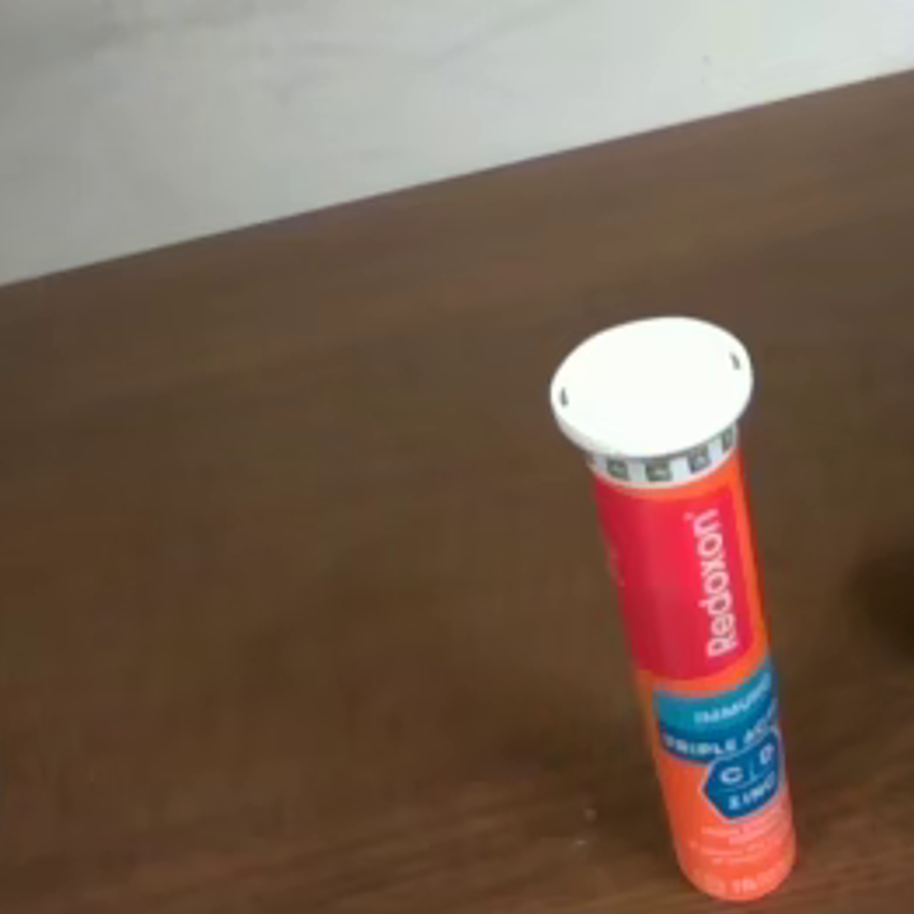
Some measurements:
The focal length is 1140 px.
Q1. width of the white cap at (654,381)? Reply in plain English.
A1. To grasp the white cap at (654,381), the gripper must open about 3.2 centimeters.

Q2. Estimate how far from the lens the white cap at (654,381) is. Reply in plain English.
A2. The white cap at (654,381) is at a depth of 18.2 centimeters.

